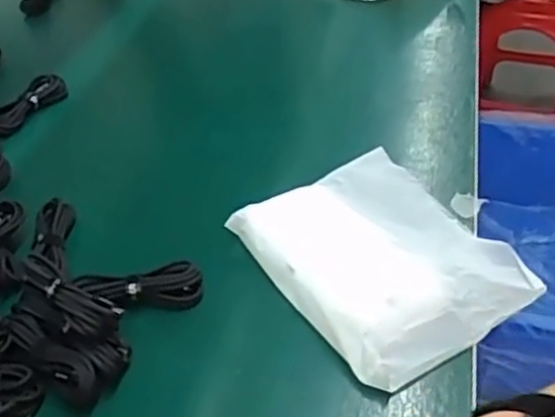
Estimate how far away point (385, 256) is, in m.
0.519
